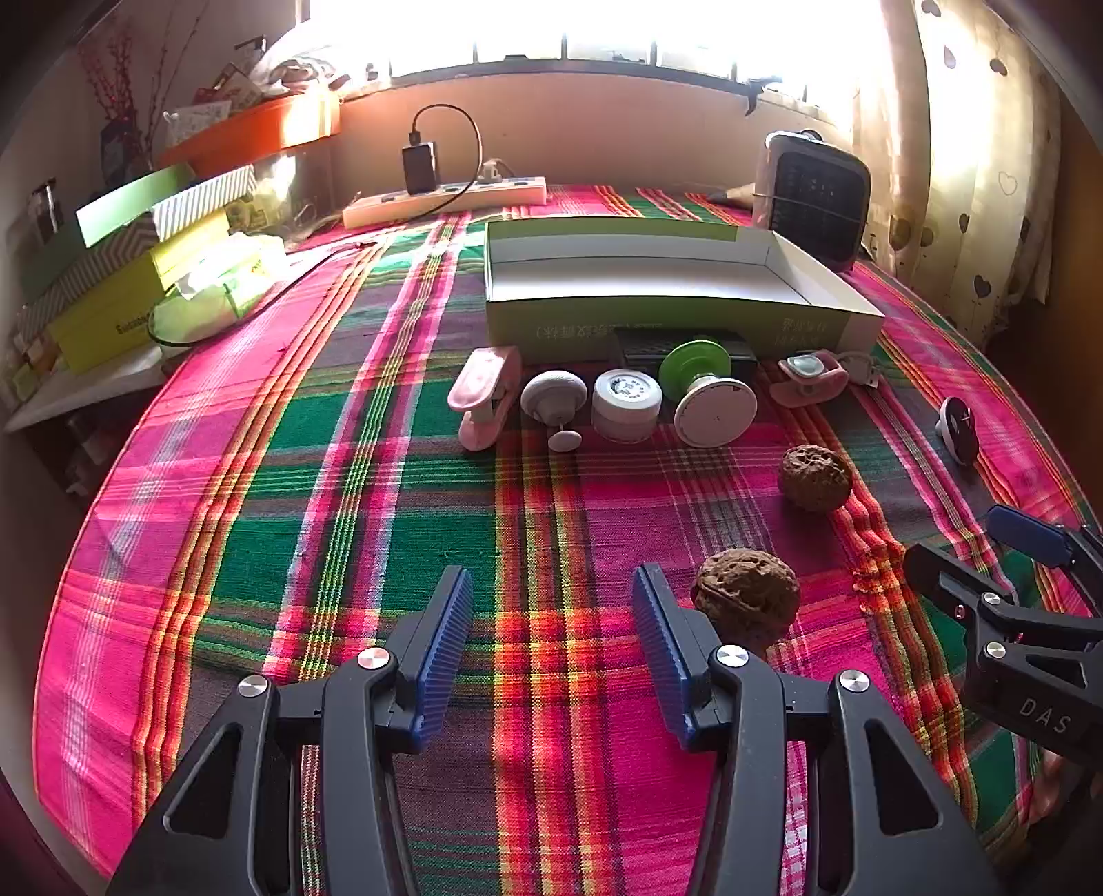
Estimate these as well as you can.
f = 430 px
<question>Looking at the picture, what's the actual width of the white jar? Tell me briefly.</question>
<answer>In reality, the white jar is 26 mm wide.</answer>
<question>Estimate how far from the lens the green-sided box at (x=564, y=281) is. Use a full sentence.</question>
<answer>Looking through the camera, the green-sided box at (x=564, y=281) is about 265 mm away.</answer>
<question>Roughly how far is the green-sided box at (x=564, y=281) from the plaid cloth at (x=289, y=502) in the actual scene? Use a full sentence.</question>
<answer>A string stretched from the green-sided box at (x=564, y=281) to the plaid cloth at (x=289, y=502) would measure 215 mm.</answer>
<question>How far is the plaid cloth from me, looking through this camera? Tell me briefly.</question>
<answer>The camera depth at the plaid cloth is 149 mm.</answer>
